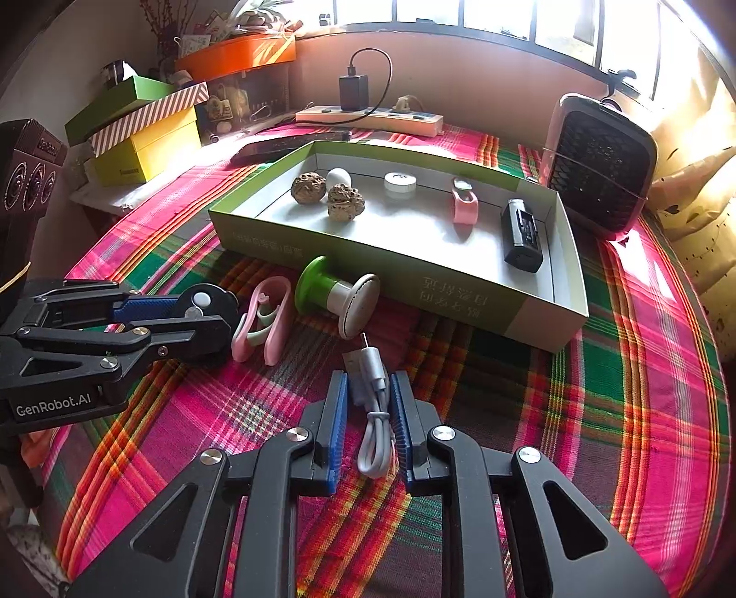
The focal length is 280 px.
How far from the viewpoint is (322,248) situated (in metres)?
0.150

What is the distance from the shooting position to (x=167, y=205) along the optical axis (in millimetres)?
262

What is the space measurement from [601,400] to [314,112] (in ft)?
1.769

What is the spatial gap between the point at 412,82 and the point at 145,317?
1.959 ft

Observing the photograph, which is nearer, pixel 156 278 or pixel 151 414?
pixel 151 414

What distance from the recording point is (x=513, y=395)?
122 millimetres

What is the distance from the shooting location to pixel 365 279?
125 millimetres

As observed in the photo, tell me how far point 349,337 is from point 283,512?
9.1 centimetres

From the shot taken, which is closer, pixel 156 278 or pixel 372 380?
pixel 372 380

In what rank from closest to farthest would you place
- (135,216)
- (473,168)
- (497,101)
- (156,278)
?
1. (156,278)
2. (473,168)
3. (135,216)
4. (497,101)

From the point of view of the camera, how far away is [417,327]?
0.149 m

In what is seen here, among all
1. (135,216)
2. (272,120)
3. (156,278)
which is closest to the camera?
(156,278)

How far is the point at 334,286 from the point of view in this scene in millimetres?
134

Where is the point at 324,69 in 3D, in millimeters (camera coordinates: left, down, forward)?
(95, -548, 471)

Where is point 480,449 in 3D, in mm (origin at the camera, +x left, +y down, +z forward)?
(-33, 41, 70)

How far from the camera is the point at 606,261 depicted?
0.621ft

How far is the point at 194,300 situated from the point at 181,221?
16.1 cm

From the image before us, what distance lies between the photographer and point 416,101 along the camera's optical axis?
0.406 meters

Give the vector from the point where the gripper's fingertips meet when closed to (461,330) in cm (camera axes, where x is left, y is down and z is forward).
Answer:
(-5.0, -2.5, 1.7)

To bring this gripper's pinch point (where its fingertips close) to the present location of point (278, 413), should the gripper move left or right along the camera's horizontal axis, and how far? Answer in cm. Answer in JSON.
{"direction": "left", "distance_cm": 4.1}

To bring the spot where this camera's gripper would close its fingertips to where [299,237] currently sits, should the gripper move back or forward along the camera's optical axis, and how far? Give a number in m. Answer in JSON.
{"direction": "forward", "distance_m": 0.021}

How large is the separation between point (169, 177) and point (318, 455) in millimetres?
458

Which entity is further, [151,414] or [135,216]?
[135,216]

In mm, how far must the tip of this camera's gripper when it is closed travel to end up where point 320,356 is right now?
29

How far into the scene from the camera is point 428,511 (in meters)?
0.092

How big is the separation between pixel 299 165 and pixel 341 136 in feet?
0.421

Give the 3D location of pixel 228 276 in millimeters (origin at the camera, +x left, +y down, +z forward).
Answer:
(94, -22, 177)
